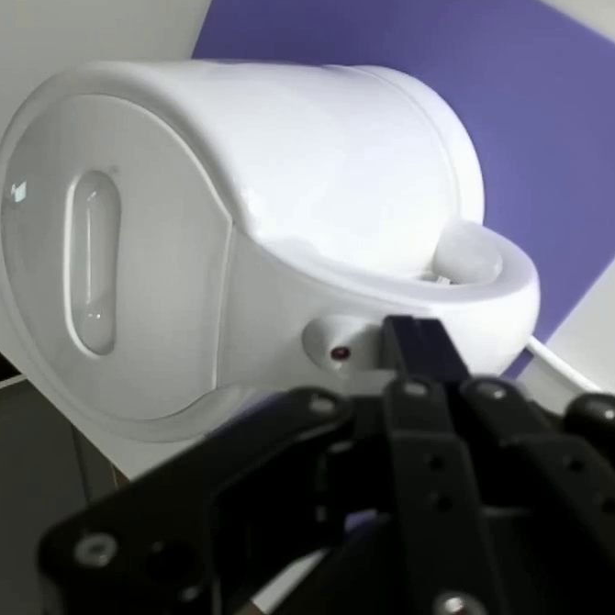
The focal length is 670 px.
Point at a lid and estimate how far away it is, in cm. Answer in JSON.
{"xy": [162, 258], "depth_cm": 20.1}
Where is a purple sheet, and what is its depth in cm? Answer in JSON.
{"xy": [558, 111], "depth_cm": 30.1}
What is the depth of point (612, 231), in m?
0.30
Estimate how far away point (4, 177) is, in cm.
23.5
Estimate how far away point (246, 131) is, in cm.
19.8
